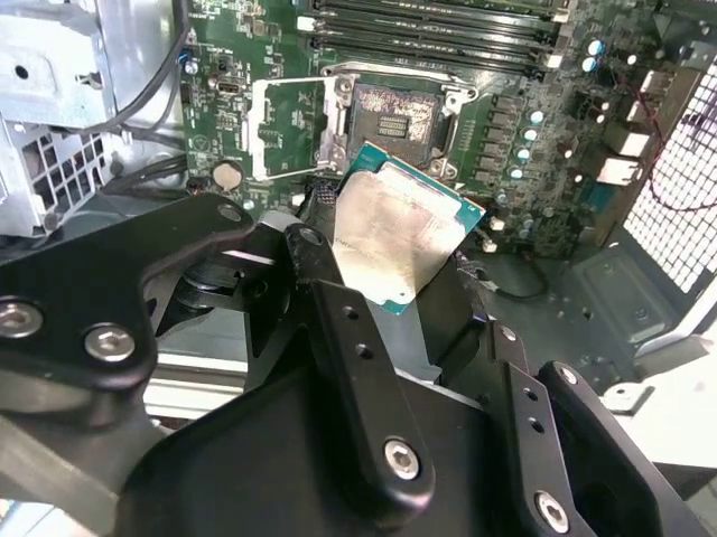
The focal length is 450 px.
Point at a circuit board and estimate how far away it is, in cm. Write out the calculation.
Pixel: (496, 95)
Edges: (185, 129), (629, 129)
Size in the image = 629 - 185 = 444 px
Physical size ≈ 29.3 cm
Depth = focal length × physical size / size in the image = 450 × 29.3 / 444 = 29.7 cm
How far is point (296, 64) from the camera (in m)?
0.281
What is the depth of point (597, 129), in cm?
29.9
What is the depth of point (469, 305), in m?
0.127
